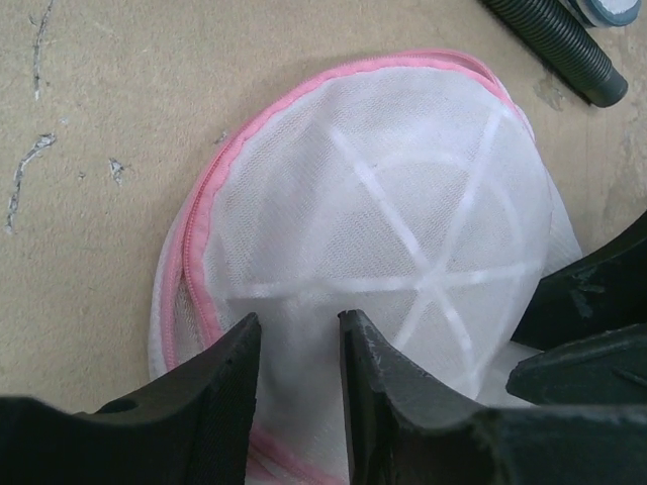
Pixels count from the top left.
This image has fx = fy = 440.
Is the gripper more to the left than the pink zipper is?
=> No.
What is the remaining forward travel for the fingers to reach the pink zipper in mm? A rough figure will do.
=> 10 mm.
